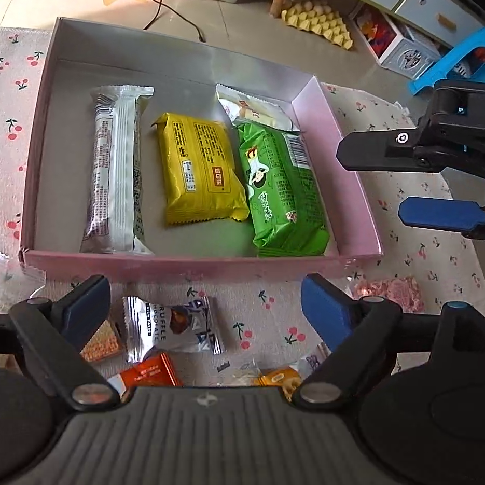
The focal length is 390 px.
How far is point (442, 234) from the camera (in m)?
0.363
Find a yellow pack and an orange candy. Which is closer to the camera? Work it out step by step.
Yellow pack: pixel (201, 170), depth ≈ 26.0 cm
Orange candy: pixel (152, 375), depth ≈ 19.0 cm
Comparison: 19.0 < 26.0
Closer to the camera: orange candy
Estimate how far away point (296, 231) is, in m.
0.246
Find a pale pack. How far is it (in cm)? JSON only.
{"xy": [253, 108], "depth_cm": 31.2}
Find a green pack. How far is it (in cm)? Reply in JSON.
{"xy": [281, 196], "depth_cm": 25.2}
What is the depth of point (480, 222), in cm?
17.5
